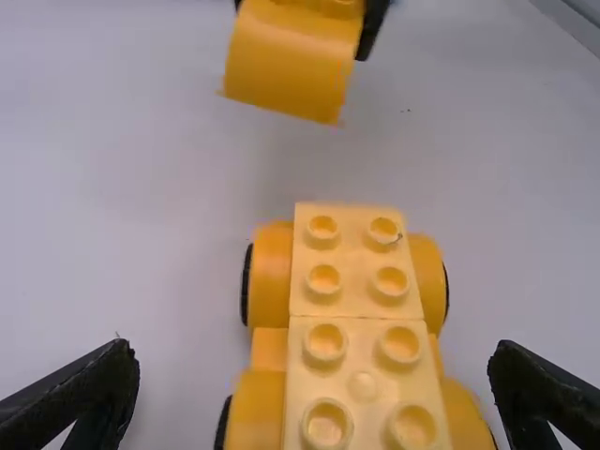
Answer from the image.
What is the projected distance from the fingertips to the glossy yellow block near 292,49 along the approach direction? ~3.6 cm
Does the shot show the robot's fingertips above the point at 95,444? yes
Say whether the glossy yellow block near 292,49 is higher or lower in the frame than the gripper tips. higher
